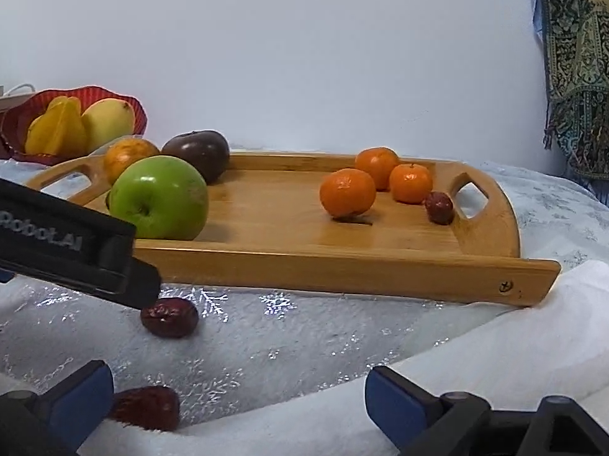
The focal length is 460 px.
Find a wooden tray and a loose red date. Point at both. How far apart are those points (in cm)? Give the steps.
Wooden tray: pixel (308, 259), depth ≈ 23.3 cm
Loose red date: pixel (169, 317), depth ≈ 22.1 cm
Difference across the image ≈ 7.5 cm
Depth difference = 23.3 - 22.1 = 1.2 cm
Distance = √(difference across the image² + depth difference²) = √(7.5² + 1.2²) = 7.6 cm
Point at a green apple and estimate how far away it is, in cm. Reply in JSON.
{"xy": [161, 196], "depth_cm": 25.8}
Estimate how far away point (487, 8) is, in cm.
65.4
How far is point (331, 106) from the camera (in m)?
0.78
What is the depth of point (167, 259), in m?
0.25
